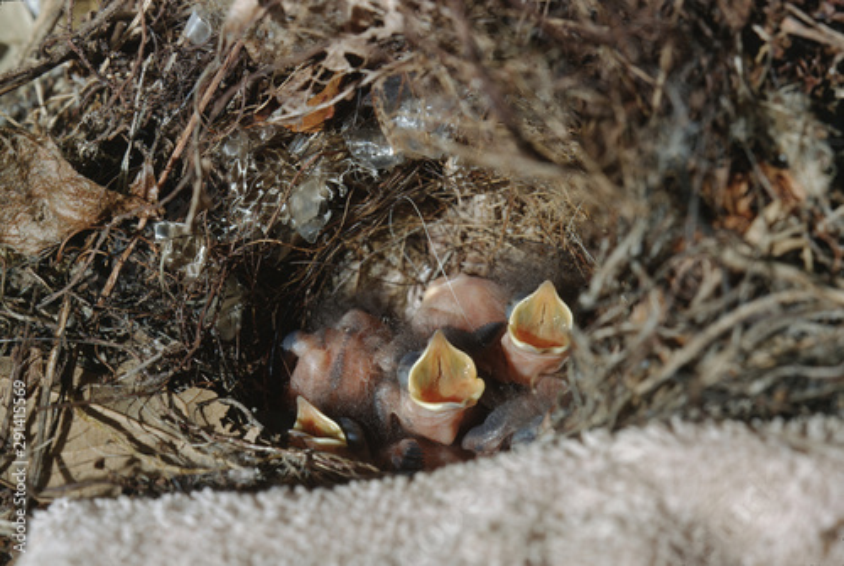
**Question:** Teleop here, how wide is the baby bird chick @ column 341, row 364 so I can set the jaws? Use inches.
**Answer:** Approximately 0.7 inches

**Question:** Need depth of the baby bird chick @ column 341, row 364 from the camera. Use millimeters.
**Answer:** Approximately 156 millimeters

